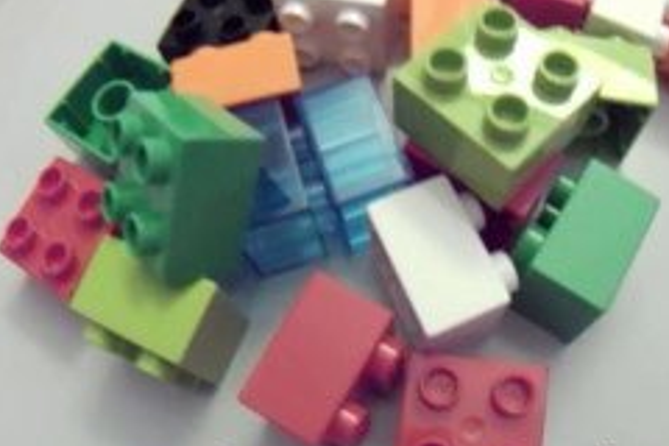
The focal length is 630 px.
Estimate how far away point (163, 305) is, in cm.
12.7
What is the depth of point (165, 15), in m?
0.19
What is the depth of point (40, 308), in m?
0.16
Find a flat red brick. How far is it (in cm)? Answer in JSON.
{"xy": [475, 425], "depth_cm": 13.3}
